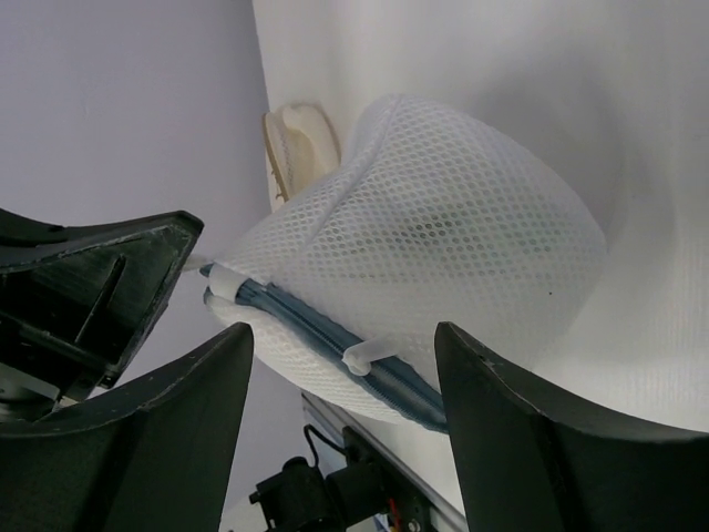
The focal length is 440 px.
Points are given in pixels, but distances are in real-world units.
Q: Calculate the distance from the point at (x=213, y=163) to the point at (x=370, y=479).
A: Approx. 52.9 cm.
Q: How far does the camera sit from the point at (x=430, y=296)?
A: Approx. 17.9 cm.
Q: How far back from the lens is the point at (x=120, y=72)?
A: Approx. 63.9 cm.
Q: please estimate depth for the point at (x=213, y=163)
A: Approx. 70.9 cm.
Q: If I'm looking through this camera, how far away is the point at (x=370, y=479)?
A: Approx. 51.6 cm.
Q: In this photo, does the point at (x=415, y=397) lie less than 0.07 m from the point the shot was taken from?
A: No.
